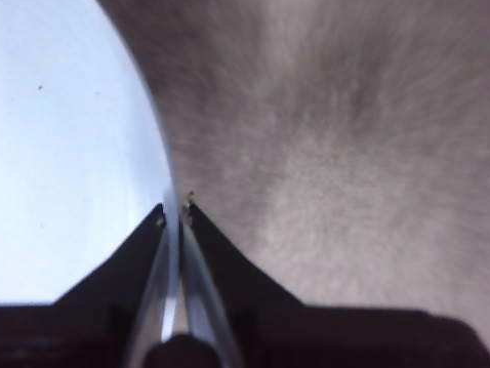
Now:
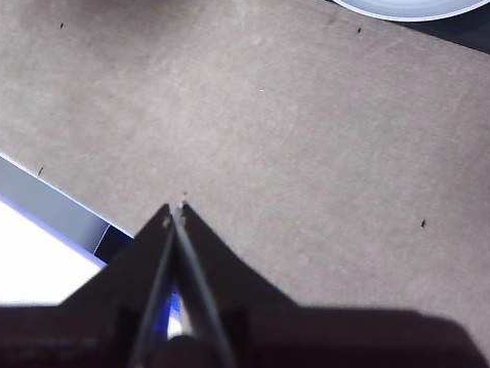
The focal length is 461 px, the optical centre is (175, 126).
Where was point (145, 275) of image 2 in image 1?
on the gripper
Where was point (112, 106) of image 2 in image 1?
out of view
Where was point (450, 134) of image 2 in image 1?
[349, 178]
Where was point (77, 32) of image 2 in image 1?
out of view
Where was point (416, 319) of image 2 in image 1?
on the gripper
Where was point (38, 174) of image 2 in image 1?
out of view
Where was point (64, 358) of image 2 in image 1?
on the gripper
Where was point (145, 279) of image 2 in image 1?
on the gripper
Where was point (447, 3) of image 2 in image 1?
out of view
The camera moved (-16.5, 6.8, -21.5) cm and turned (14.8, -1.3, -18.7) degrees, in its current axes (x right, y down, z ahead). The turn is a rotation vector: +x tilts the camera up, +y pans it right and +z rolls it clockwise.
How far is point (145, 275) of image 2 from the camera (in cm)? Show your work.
Match in image 1: it moves with the camera, so can't triangulate
Depth: about 8.9 cm
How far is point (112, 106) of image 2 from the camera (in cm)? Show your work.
Match in image 1: out of view, so can't triangulate
Depth: about 46.0 cm
